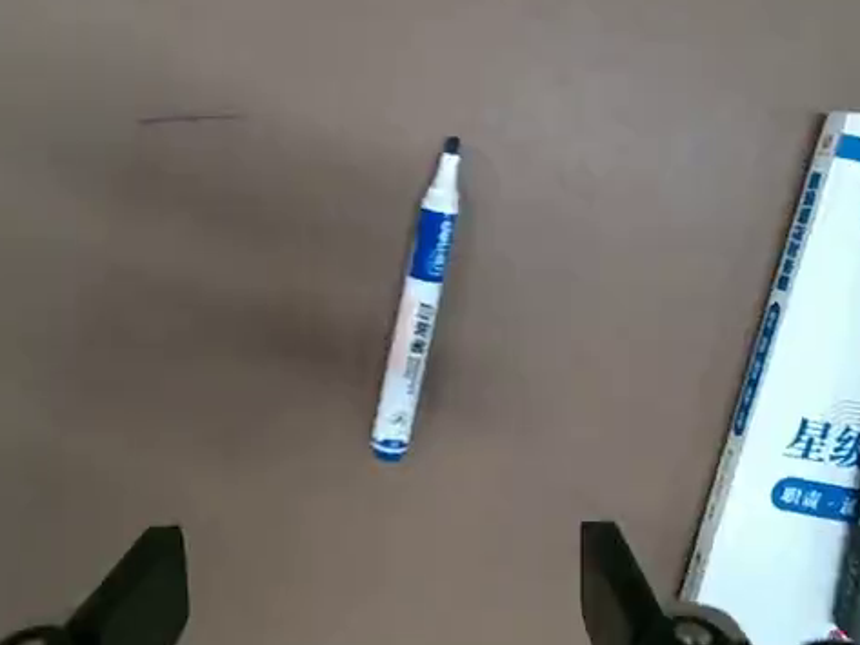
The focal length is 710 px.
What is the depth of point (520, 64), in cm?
27.8
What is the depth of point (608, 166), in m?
0.284
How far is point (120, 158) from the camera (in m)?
0.287
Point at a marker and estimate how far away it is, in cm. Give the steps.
Position in the image: (419, 300)
Opposite edges: (386, 460), (453, 136)
Apparent size = √((453 - 386)² + (460 - 136)²) = 331 px
Real size ≈ 13.6 cm
Distance from the camera = focal length × real size / apparent size = 710 × 13.6 / 331 = 29.2 cm
